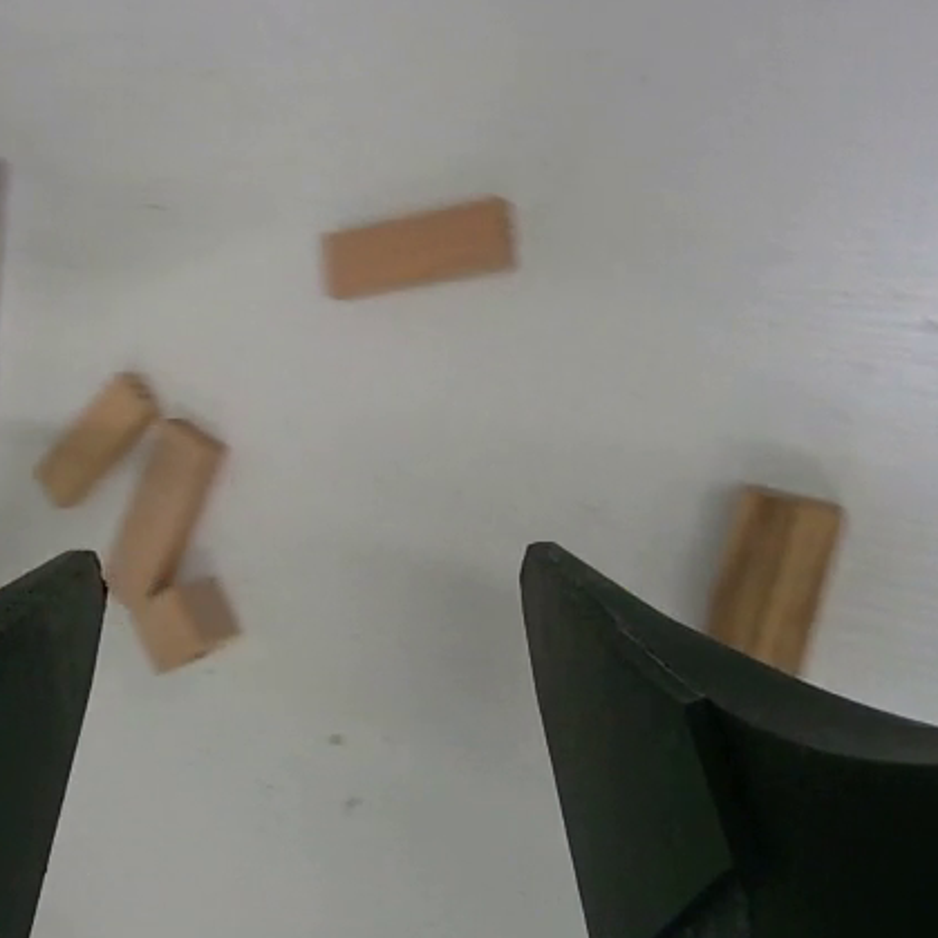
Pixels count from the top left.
[request] The small block at (451, 242) to the grained block at (782, 538), how far?
[reply] Roughly 15.0 centimetres in a straight line.
[request] Let me know whether the small block at (451, 242) exceeds 1 centimetre in width. Return a boolean.
[reply] true
[request] In this picture, how far from the camera is the small block at (451, 242)?
[reply] Estimated at 32.3 centimetres.
[request] what depth is the grained block at (782, 538) at
[reply] Its depth is about 25.9 centimetres.
